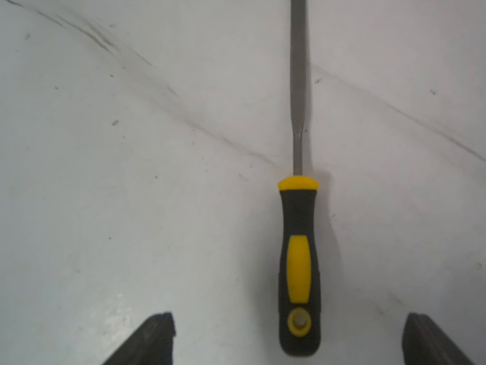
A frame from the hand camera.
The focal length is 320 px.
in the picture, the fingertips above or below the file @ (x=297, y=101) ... below
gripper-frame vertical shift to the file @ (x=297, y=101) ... 3.9 cm up
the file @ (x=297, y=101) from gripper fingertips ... 9.2 cm
